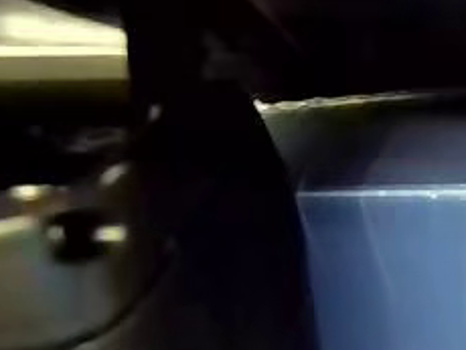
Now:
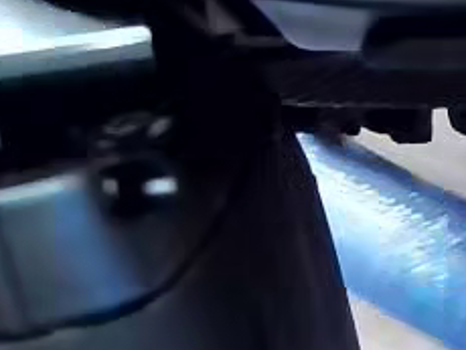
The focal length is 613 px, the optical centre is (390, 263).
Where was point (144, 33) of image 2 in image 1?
moved
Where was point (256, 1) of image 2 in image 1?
on the gripper
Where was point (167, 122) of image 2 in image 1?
on the gripper
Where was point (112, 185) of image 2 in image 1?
on the gripper
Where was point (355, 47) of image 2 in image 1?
on the gripper
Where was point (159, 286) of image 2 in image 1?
on the gripper
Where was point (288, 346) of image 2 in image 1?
on the gripper
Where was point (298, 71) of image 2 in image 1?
on the gripper
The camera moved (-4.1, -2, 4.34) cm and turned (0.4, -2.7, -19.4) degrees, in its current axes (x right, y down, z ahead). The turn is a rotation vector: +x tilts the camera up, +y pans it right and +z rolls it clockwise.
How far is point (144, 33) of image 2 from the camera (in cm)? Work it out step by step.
Match in image 1: it moved, so can't triangulate
Estimated depth ≈ 5.0 cm
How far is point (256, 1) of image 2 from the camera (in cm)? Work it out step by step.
Match in image 1: it moves with the camera, so can't triangulate
Estimated depth ≈ 5.3 cm
